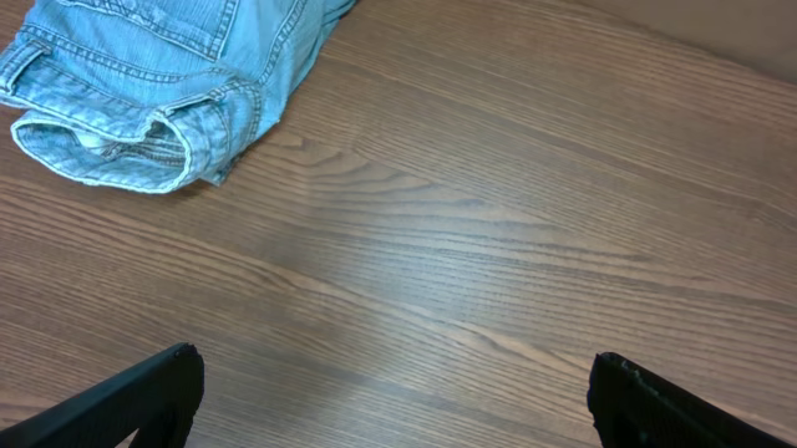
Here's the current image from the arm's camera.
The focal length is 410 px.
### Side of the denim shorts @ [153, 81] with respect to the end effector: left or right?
Should be left.

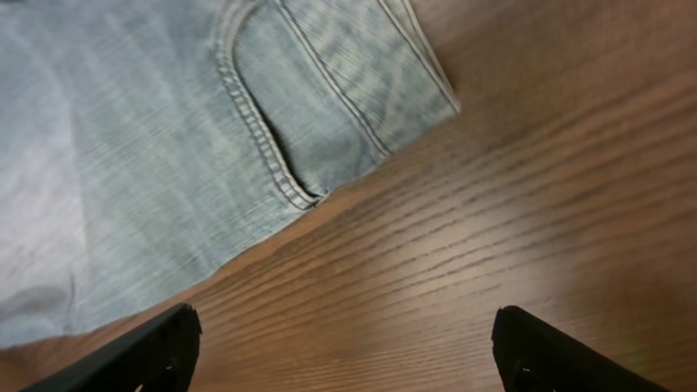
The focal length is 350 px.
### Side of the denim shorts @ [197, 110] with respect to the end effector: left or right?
Should be left.

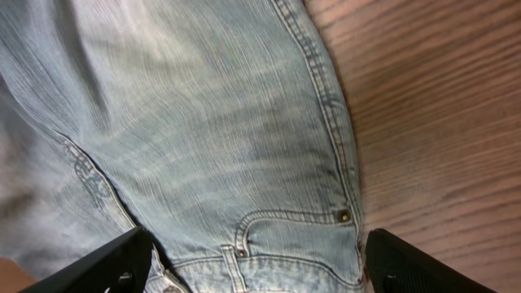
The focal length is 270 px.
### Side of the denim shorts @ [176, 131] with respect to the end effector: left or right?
Should be left.

